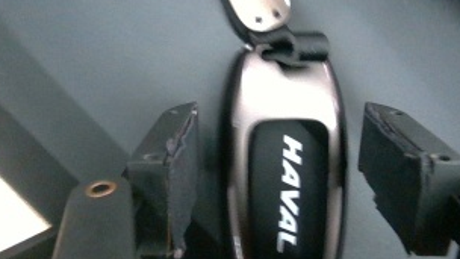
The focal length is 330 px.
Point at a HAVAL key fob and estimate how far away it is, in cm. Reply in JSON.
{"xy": [286, 135], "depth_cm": 9.0}
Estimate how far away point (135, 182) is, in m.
0.065
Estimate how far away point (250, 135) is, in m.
0.089
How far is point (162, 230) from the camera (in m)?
0.067
